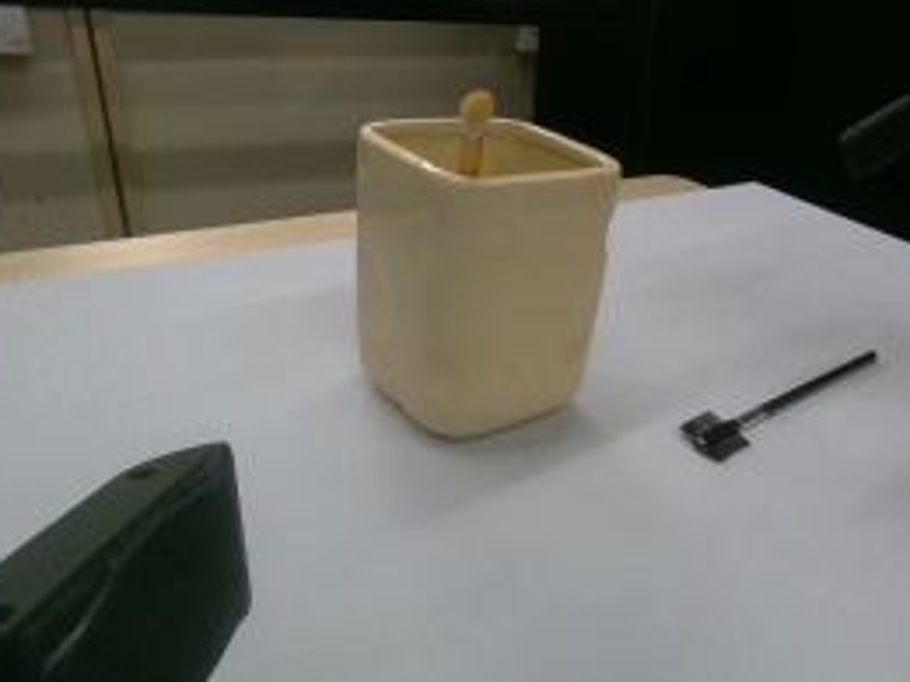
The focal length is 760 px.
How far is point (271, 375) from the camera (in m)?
0.339
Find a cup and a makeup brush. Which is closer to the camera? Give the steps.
Cup: pixel (481, 250), depth ≈ 26.1 cm
Makeup brush: pixel (477, 113), depth ≈ 23.0 cm
Compare the depths: 23.0 < 26.1
Closer: makeup brush
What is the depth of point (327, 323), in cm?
38.6
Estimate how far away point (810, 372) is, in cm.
40.4
